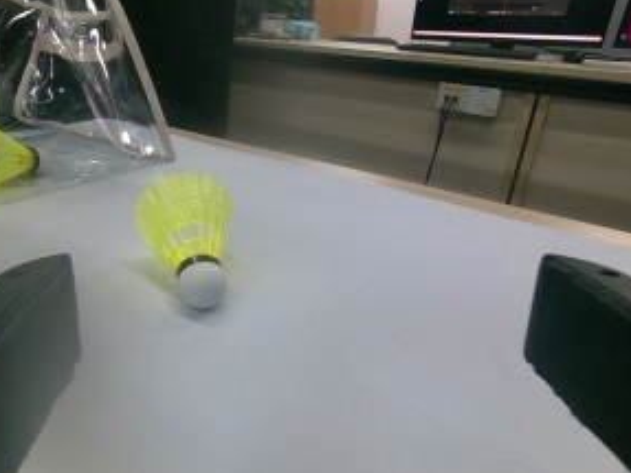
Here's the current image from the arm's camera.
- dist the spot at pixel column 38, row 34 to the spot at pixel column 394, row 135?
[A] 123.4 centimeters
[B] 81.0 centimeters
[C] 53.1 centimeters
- [A]
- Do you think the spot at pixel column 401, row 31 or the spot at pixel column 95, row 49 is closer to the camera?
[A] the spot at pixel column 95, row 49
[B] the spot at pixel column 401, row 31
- [A]
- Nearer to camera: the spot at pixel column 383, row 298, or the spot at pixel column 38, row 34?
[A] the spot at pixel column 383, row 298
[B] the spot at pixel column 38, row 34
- [A]
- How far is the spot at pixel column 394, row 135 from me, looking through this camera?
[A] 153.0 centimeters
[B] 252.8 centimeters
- [A]
